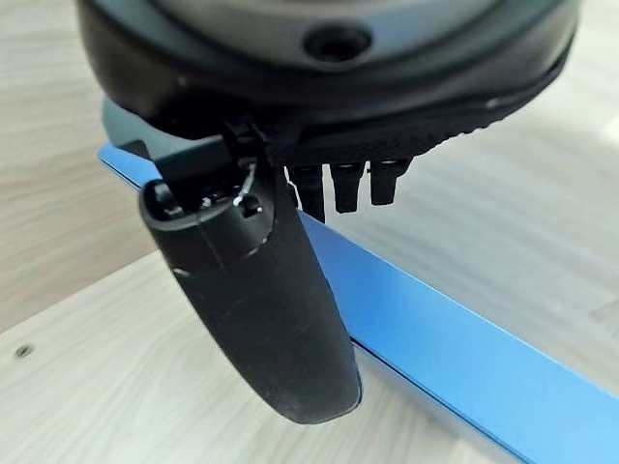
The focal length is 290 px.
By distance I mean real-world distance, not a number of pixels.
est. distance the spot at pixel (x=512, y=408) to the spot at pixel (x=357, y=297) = 5 cm
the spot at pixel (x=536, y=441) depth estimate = 8 cm
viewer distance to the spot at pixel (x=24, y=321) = 24 cm
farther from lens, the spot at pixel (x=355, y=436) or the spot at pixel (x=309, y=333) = the spot at pixel (x=355, y=436)
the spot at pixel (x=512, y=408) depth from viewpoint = 9 cm
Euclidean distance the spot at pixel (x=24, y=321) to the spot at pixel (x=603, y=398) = 36 cm
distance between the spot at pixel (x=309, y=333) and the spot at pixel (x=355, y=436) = 17 cm
